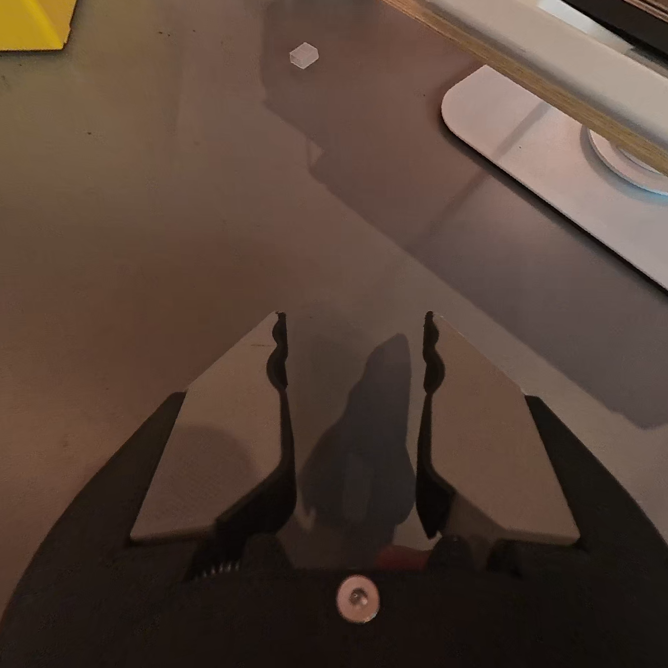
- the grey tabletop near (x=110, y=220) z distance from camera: 201 millimetres
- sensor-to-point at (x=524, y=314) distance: 175 millimetres
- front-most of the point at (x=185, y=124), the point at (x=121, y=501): the point at (x=121, y=501)
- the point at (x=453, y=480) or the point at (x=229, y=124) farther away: the point at (x=229, y=124)
